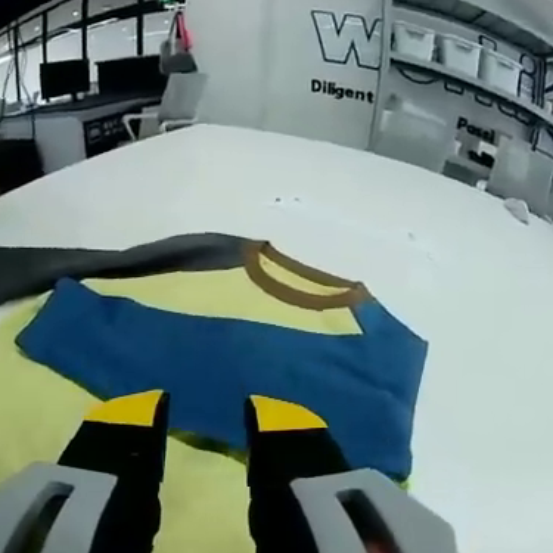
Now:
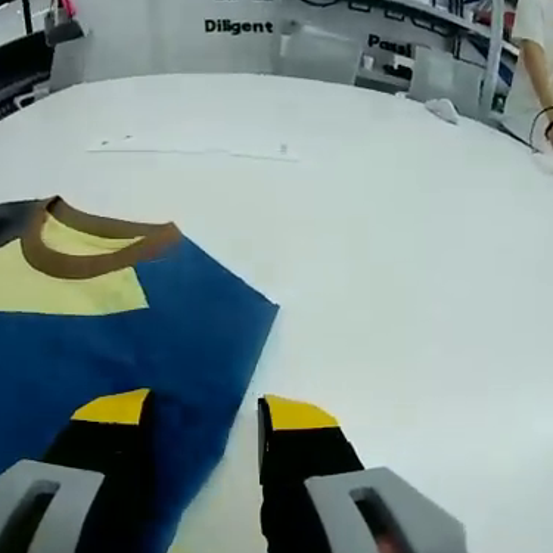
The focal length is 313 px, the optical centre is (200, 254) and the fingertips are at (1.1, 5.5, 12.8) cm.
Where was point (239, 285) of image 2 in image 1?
[408, 334]
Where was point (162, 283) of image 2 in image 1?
[370, 323]
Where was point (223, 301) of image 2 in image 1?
[400, 343]
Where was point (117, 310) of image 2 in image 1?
[344, 334]
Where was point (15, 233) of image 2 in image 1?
[238, 262]
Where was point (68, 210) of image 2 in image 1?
[279, 255]
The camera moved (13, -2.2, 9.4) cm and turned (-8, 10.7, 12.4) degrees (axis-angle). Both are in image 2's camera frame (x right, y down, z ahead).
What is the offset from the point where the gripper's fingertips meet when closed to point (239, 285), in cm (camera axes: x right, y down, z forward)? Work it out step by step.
Match in image 1: (408, 334)
Lens distortion: too large to triangulate
Depth ≈ 17.8 cm
Right of the camera = (x - centre x) × depth / focal length = (239 - 200) × 17.8 / 313 = 2.2 cm
Down from the camera = (y - centre y) × depth / focal length = (285 - 254) × 17.8 / 313 = 1.8 cm
Offset = (right, down, depth) - fingertips = (2.2, 1.8, 17.8) - (1.1, 5.5, 12.8) = (1.1, -3.7, 5.0) cm
Is that point where the fingertips would close? no
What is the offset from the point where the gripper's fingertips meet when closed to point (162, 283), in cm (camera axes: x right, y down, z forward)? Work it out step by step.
Match in image 1: (370, 323)
Lens distortion: too large to triangulate
Depth ≈ 18.4 cm
Right of the camera = (x - centre x) × depth / focal length = (162 - 200) × 18.4 / 313 = -2.2 cm
Down from the camera = (y - centre y) × depth / focal length = (283 - 254) × 18.4 / 313 = 1.7 cm
Offset = (right, down, depth) - fingertips = (-2.2, 1.7, 18.4) - (1.1, 5.5, 12.8) = (-3.3, -3.8, 5.6) cm
Is that point where the fingertips would close? no
